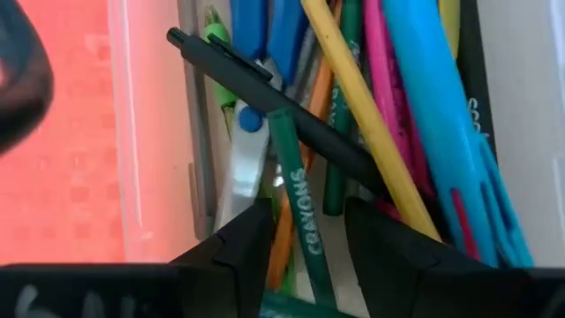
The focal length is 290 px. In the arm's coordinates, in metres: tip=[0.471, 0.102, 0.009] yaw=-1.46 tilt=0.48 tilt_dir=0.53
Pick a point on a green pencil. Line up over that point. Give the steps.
Green pencil: at (298, 203)
Where the gripper would land: (311, 211)
Gap right in the image ~ -0.002 m
Gap up in the image ~ 0.004 m
Image right, in the arm's axes = (cos(yaw), sin(yaw)) = (cos(-1.46), sin(-1.46)) = (0.111, -0.994)
Image up, in the arm's axes = (-sin(yaw), cos(yaw)) = (0.994, 0.111)
Move = gap right * image right + gap up * image up = -0.002 * (0.111, -0.994) + 0.004 * (0.994, 0.111) = (0.004, 0.002) m
New position = tip + move = (0.471, 0.102) + (0.004, 0.002) = (0.475, 0.104) m
Distance to move = sqrt(0.004**2 + 0.002**2) = 0.004 m
Lined up before the move (within 0.02 m)? 0.004 < 0.02, so yes
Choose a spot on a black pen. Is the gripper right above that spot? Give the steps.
Black pen: at (264, 97)
Where the gripper would land: (311, 211)
Gap right in the image ~ -0.013 m
Gap up in the image ~ 0.040 m
Image right, in the arm's axes = (cos(yaw), sin(yaw)) = (cos(-1.46), sin(-1.46)) = (0.111, -0.994)
Image up, in the arm's axes = (-sin(yaw), cos(yaw)) = (0.994, 0.111)
Move = gap right * image right + gap up * image up = -0.013 * (0.111, -0.994) + 0.040 * (0.994, 0.111) = (0.038, 0.017) m
New position = tip + move = (0.471, 0.102) + (0.038, 0.017) = (0.509, 0.119) m
Distance to move = sqrt(0.038**2 + 0.017**2) = 0.042 m
Lined up (within 0.02 m)? 0.042 >= 0.02, so no
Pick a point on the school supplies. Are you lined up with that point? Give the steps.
School supplies: at (385, 133)
Where the gripper would land: (311, 211)
Gap right in the image ~ 0.026 m
Gap up in the image ~ 0.025 m
Image right, in the arm's axes = (cos(yaw), sin(yaw)) = (cos(-1.46), sin(-1.46)) = (0.111, -0.994)
Image up, in the arm's axes = (-sin(yaw), cos(yaw)) = (0.994, 0.111)
Move = gap right * image right + gap up * image up = 0.026 * (0.111, -0.994) + 0.025 * (0.994, 0.111) = (0.028, -0.023) m
New position = tip + move = (0.471, 0.102) + (0.028, -0.023) = (0.499, 0.079) m
Distance to move = sqrt(0.028**2 + (-0.023)**2) = 0.036 m
Lined up (within 0.02 m)? 0.036 >= 0.02, so no
